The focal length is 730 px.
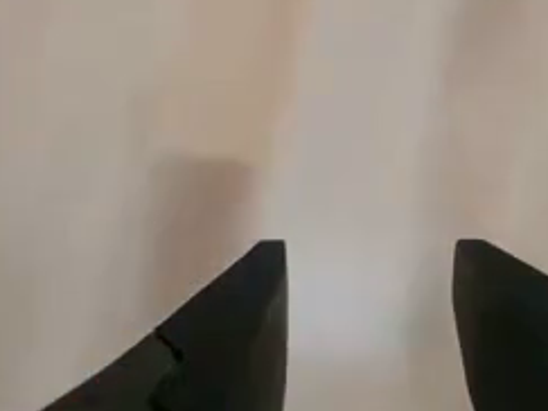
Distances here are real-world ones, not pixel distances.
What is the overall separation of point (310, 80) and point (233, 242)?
4.9 cm

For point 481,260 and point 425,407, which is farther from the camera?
point 425,407

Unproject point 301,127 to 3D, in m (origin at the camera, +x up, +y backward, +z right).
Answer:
(0.021, -0.198, 0.008)

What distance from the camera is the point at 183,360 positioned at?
0.070 meters

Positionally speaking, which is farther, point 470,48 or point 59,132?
point 59,132

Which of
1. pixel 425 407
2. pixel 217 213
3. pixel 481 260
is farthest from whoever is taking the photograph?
pixel 217 213

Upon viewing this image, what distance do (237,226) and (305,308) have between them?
2.8 cm

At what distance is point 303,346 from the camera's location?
0.189 m

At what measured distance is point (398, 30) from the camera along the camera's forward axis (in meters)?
0.196

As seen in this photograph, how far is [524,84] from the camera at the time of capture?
0.608ft

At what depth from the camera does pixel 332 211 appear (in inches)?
7.58

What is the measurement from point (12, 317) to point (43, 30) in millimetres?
85

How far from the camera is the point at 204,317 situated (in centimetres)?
8.0

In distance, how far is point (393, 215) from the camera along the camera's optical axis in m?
0.188

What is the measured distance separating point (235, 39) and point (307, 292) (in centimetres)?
7.4

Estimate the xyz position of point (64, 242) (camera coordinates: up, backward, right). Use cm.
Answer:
(-1.0, -21.0, -5.9)

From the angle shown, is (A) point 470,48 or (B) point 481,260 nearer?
(B) point 481,260

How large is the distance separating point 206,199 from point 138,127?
0.030m

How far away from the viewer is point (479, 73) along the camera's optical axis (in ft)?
0.618

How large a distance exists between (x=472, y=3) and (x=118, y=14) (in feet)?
0.340

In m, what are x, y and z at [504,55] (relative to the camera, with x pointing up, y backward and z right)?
(0.039, -0.188, 0.061)

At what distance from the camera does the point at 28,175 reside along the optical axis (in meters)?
0.216

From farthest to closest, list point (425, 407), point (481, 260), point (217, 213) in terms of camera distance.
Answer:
point (217, 213) > point (425, 407) > point (481, 260)
